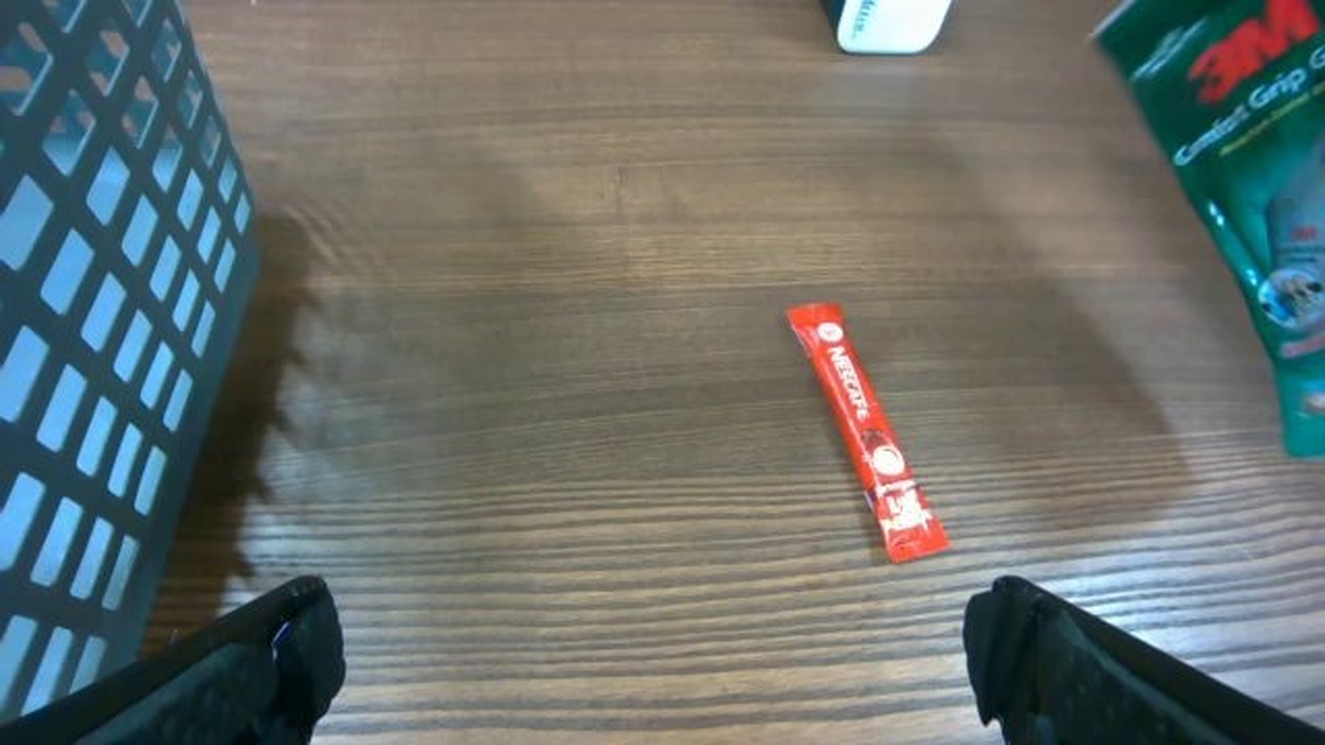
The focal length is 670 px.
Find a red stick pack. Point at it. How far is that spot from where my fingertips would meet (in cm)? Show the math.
Where the fingertips would meet: at (657, 612), depth: about 9.5 cm
Red stick pack: at (914, 528), depth: about 34.4 cm
Forward = object depth - fingertip depth = 34.4 - 9.5 = 24.9 cm
Right of the fingertips: about 13.0 cm
Down from the fingertips: about 4.5 cm
Total distance = sqrt(forward^2 + right^2 + down^2) = sqrt(24.9^2 + 13.0^2 + 4.5^2) = 28.4 cm
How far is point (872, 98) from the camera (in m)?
0.520
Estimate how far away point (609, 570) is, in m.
0.322
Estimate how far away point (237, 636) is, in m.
0.074
